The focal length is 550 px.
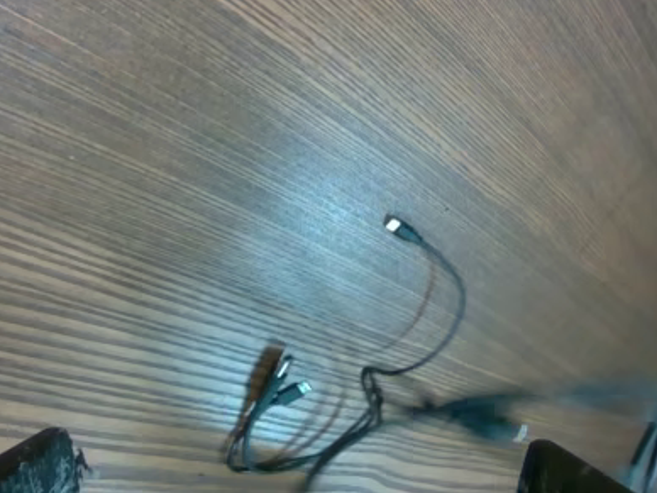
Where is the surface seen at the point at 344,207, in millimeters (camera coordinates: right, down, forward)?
(9, -23, 327)

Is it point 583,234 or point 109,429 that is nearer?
point 109,429

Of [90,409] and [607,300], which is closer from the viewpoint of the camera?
[90,409]

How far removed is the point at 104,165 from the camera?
246mm

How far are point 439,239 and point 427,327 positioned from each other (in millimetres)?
74

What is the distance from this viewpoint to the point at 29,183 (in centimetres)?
23.3

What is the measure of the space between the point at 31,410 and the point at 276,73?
0.705 ft

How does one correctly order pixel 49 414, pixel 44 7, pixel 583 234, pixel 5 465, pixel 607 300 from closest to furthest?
pixel 5 465
pixel 44 7
pixel 49 414
pixel 583 234
pixel 607 300

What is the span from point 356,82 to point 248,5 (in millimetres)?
72

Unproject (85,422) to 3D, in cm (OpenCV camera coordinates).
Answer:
(-13.6, 9.9, 29.7)

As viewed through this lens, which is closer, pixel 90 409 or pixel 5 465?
pixel 5 465

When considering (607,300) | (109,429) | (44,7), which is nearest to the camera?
(44,7)

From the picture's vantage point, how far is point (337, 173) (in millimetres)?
315

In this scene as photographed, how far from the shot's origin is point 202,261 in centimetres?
29.3

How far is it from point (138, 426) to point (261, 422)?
8.5 centimetres

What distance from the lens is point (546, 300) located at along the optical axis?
0.482 meters

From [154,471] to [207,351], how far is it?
0.091 m

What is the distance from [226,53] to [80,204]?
0.317ft

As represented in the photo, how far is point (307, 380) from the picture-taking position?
0.373 meters

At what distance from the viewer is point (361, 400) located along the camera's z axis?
1.351 feet

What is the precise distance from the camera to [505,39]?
338mm

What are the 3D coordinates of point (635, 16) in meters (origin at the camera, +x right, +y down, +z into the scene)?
(0.211, -0.158, 0.389)

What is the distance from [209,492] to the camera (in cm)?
37.0
